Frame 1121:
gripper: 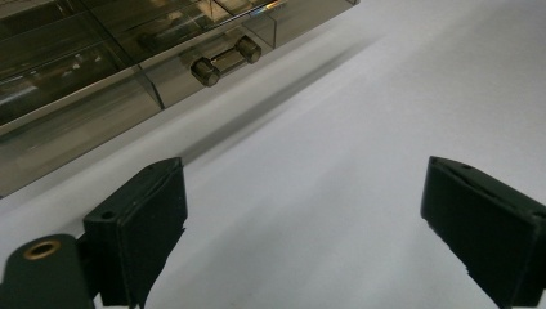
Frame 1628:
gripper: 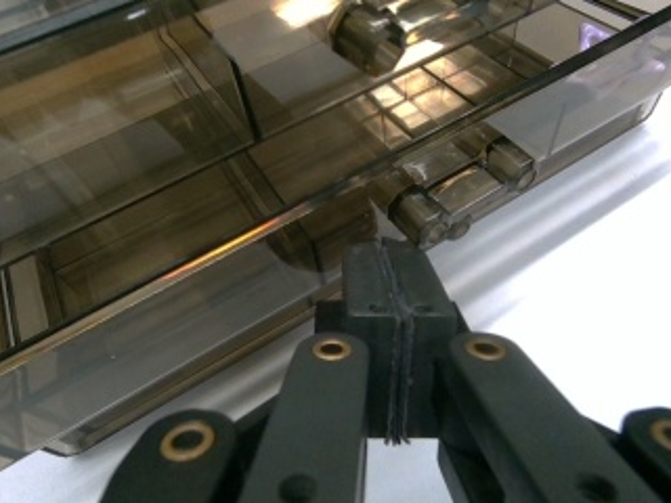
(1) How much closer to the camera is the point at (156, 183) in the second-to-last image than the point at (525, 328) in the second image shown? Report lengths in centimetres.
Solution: 6.9
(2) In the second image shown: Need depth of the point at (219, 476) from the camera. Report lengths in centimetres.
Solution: 5.2
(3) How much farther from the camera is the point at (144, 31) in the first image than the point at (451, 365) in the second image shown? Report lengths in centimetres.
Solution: 11.2
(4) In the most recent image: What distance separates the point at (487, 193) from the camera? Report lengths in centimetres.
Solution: 11.6
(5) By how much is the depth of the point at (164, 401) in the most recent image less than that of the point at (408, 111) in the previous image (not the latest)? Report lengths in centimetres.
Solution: 4.7
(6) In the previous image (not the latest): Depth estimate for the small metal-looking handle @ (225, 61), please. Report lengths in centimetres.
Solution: 13.5
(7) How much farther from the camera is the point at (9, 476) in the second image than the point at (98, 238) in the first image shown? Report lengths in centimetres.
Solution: 7.4
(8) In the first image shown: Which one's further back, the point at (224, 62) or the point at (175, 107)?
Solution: point at (175, 107)
